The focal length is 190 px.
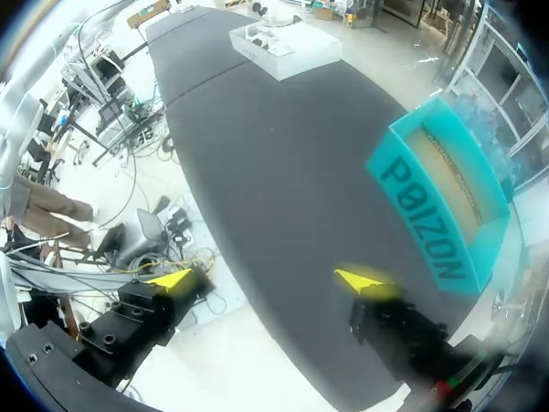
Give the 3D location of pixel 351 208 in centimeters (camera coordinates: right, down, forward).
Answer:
(17.5, 0.7, 41.6)

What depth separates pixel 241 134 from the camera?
496 millimetres

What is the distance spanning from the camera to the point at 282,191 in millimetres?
442

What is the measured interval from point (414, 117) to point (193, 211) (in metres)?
1.191

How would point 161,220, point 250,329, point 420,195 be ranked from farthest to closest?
point 161,220, point 250,329, point 420,195

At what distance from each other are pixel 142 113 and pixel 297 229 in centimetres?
206.6

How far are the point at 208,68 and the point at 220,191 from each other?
577 millimetres

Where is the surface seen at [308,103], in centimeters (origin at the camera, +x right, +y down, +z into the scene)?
(10.3, -30.1, 50.8)

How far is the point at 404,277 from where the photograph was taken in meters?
0.360

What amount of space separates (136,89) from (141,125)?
82.1 cm

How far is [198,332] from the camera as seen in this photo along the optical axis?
3.366 feet

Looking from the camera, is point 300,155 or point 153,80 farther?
point 153,80

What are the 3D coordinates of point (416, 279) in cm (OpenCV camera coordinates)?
(35.0, 18.2, 35.3)

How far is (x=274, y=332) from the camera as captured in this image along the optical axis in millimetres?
360

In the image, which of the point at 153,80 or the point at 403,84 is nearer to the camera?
the point at 403,84

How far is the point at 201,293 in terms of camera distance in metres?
1.003

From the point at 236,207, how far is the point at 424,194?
409 mm

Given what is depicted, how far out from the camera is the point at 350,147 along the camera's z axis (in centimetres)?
45.8

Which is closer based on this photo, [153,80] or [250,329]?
[250,329]

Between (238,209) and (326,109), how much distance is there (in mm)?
378

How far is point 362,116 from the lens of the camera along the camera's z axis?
48.3 centimetres

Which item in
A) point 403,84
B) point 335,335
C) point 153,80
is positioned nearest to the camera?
point 335,335

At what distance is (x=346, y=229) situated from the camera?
1.330 feet
